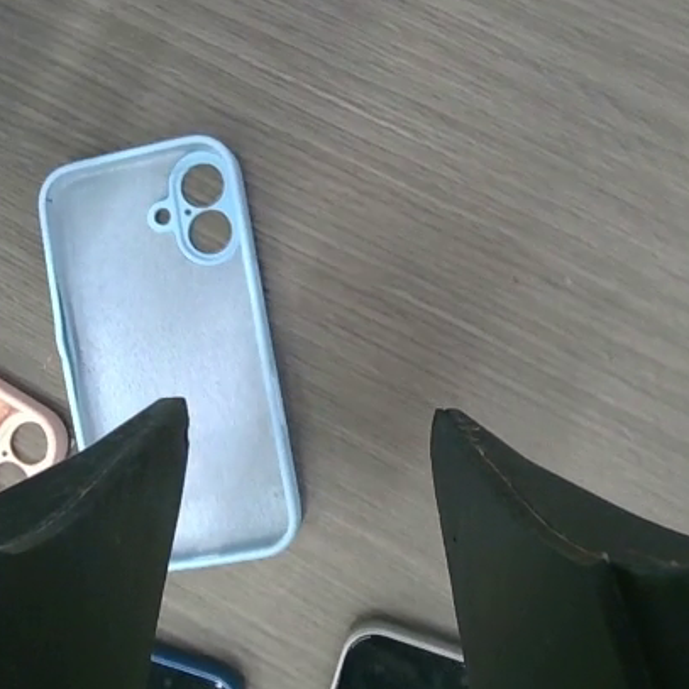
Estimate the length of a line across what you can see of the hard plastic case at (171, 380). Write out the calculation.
Real size ~ 15.5 cm
Endpoints: (130, 150), (204, 565)
Size in the image = sqrt((204 - 130)**2 + (565 - 150)**2) = 422 px
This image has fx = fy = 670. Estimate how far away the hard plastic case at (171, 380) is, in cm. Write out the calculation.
Distance from the camera = focal length * real size / size in the image = 670 * 15.5 / 422 = 24.6 cm
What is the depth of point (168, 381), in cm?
24.6
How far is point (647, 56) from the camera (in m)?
0.227
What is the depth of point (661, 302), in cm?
22.7
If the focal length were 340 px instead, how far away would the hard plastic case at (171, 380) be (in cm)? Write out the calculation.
Distance from the camera = focal length * real size / size in the image = 340 * 15.5 / 422 = 12.5 cm
